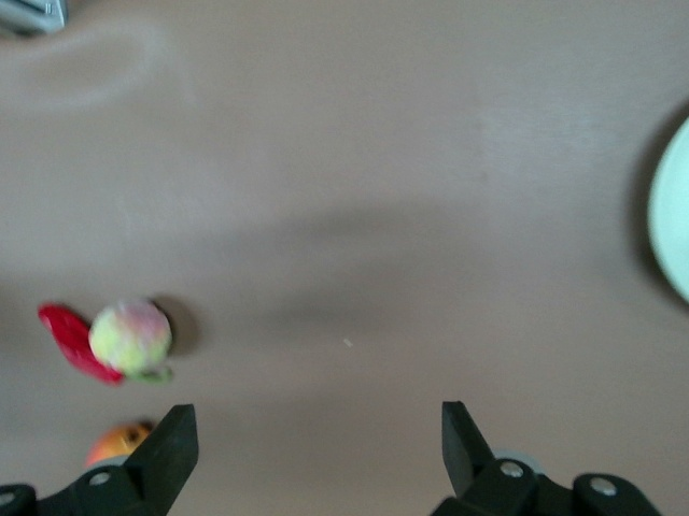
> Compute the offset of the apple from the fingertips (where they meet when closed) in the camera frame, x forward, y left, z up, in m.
[0.298, 0.241, -0.144]
